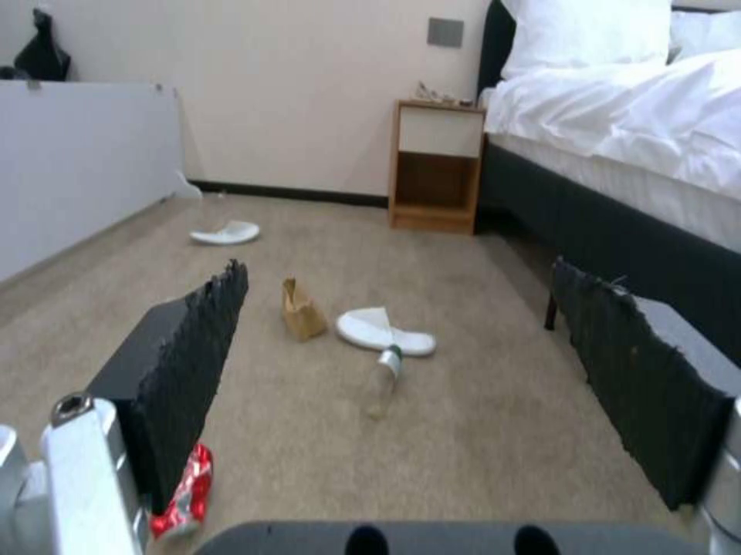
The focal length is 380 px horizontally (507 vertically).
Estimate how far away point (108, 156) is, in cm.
143.0
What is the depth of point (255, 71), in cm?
190.0
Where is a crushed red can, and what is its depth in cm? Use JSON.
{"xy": [184, 515], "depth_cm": 51.7}
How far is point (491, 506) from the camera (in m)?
0.619
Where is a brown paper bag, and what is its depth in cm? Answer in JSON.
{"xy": [305, 318], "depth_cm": 95.0}
